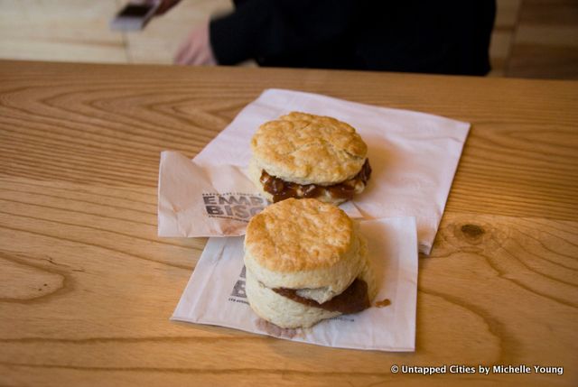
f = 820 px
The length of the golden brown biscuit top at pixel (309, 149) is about 8.4 cm.
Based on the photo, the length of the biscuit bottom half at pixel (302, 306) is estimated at 7.5 cm.
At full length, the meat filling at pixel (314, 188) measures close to 7.3 cm.
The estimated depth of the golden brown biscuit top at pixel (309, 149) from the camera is 59.2 cm.
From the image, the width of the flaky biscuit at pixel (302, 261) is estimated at 8.1 cm.
